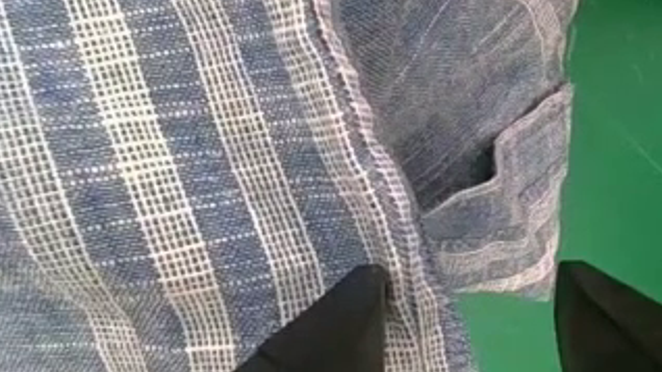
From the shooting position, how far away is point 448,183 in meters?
0.168

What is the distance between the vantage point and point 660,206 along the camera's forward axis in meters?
0.297

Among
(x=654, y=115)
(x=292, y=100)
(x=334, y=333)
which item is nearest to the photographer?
(x=334, y=333)

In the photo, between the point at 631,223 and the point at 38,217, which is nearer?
the point at 38,217

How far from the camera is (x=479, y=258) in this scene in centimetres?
17.7

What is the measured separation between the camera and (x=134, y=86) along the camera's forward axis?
0.420ft

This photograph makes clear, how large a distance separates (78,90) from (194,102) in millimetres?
21

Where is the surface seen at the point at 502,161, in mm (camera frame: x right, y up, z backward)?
(44, 6, -171)

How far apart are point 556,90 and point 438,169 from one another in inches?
2.12

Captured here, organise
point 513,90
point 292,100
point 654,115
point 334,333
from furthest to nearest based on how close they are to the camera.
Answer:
point 654,115 → point 513,90 → point 292,100 → point 334,333

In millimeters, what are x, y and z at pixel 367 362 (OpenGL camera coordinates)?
(5, -23, -88)

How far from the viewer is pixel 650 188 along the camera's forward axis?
292mm

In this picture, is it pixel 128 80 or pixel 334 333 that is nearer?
pixel 334 333

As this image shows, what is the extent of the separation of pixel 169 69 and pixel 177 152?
1.5 centimetres

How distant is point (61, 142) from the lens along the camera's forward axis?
0.422 feet

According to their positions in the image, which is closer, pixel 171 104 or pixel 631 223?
pixel 171 104

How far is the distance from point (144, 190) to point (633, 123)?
226 mm

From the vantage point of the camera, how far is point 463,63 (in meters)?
0.161

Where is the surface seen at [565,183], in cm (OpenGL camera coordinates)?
(9.9, 0.1, -27.8)

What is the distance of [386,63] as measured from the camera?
146 mm

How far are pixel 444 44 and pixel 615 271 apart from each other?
0.631ft

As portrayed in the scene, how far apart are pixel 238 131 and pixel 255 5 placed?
0.023 meters

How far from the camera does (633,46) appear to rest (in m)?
0.271
